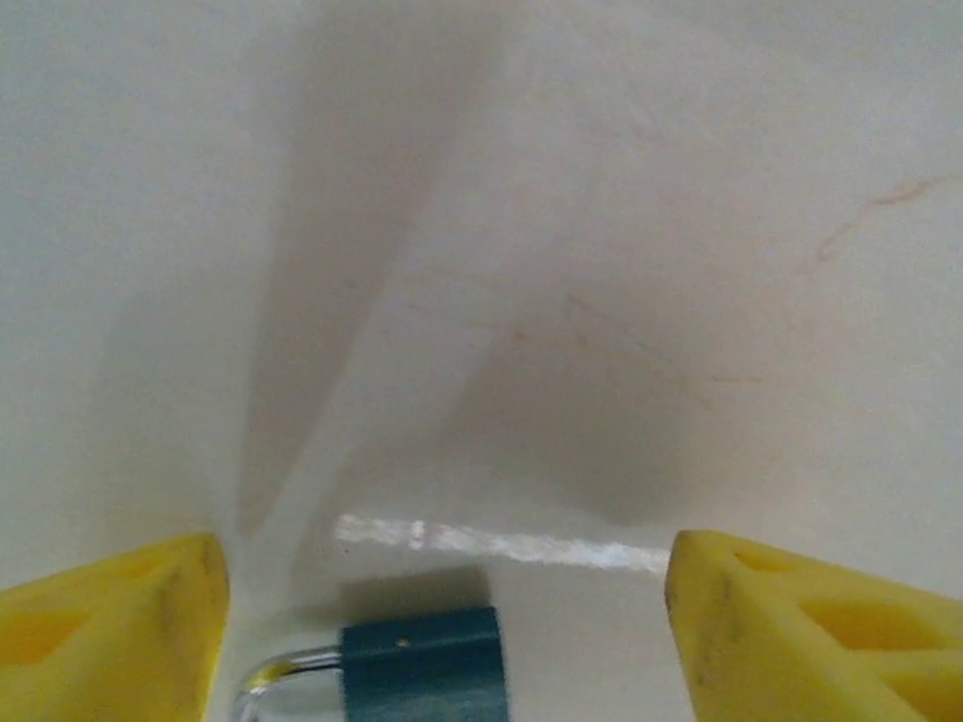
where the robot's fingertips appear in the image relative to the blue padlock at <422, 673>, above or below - above
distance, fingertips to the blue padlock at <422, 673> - 1.6 centimetres
